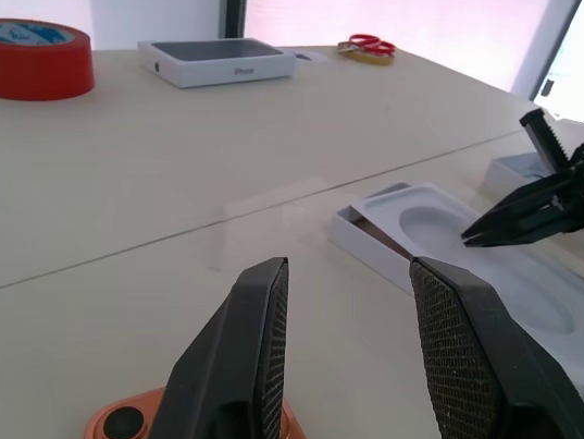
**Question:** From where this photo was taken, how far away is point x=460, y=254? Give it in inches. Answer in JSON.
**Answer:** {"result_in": 11.5}

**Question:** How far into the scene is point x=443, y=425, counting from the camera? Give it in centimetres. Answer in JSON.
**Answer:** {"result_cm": 7.9}

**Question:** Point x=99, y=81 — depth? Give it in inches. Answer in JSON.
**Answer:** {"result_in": 19.6}

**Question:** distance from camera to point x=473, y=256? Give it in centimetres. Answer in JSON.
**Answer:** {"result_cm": 28.9}

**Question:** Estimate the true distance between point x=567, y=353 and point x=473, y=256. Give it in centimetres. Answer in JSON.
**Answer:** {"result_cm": 8.7}

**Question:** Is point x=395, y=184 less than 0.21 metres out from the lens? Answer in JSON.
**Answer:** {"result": false}

